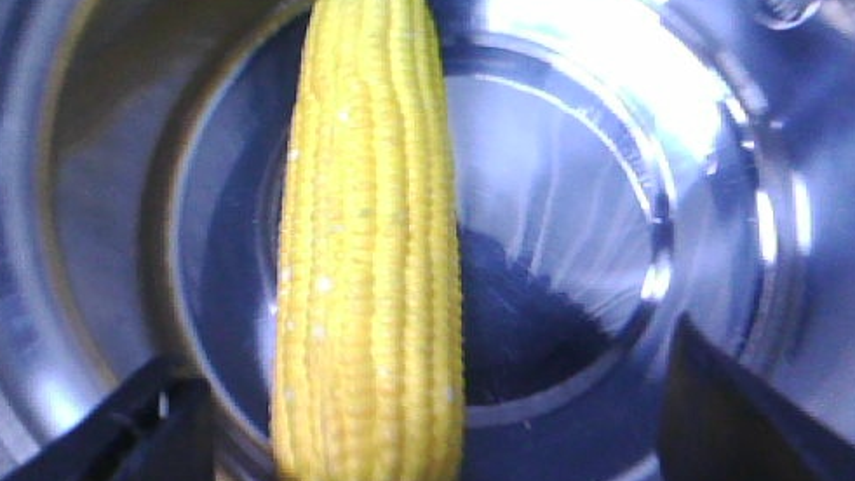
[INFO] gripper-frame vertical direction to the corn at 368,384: down
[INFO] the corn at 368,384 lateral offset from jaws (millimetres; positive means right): -14
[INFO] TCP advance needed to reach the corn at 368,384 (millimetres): 73
